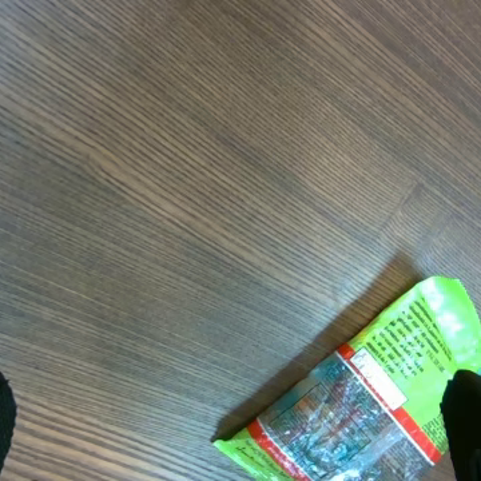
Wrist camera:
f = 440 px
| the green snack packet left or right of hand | right |
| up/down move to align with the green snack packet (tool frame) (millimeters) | down 153 |
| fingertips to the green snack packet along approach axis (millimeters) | 123 |
